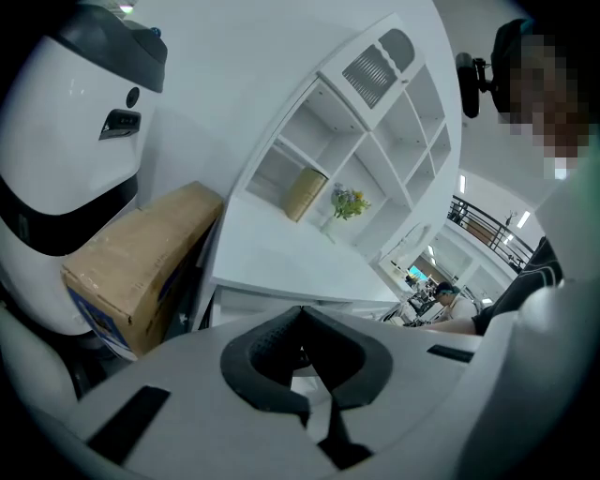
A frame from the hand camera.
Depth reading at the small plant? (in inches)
30.5

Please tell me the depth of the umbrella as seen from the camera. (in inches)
umbrella not visible

